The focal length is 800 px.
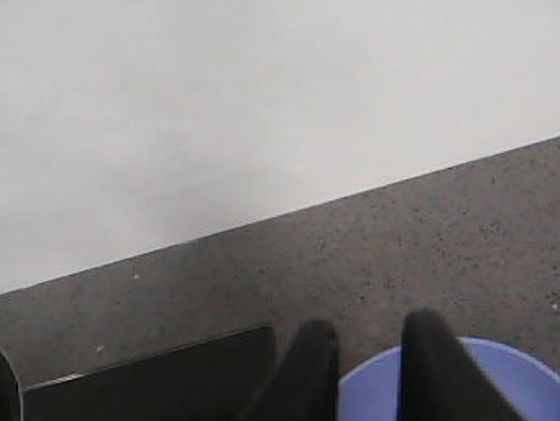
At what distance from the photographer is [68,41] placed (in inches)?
20.03

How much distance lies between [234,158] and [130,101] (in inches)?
3.38

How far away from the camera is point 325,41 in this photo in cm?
53.0

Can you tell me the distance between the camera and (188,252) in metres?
0.625

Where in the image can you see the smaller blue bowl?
[546, 420]

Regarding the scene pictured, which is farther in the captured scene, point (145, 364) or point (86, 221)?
point (86, 221)

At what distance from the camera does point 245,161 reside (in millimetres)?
591

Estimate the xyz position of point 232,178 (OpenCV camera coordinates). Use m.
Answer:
(-0.035, -0.024, 0.600)

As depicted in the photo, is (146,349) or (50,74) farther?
(146,349)

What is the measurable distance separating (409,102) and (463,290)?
14.1cm

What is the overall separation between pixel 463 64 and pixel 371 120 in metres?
0.078

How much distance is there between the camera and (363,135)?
1.923ft

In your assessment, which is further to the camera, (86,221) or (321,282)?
(86,221)

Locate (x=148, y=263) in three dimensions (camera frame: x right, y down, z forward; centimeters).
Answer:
(-9.8, 4.0, 63.0)

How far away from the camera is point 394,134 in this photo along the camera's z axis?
587 millimetres

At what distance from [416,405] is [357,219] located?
49.9cm

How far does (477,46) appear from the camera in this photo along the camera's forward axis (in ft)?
1.758

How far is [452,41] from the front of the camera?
1.753 ft
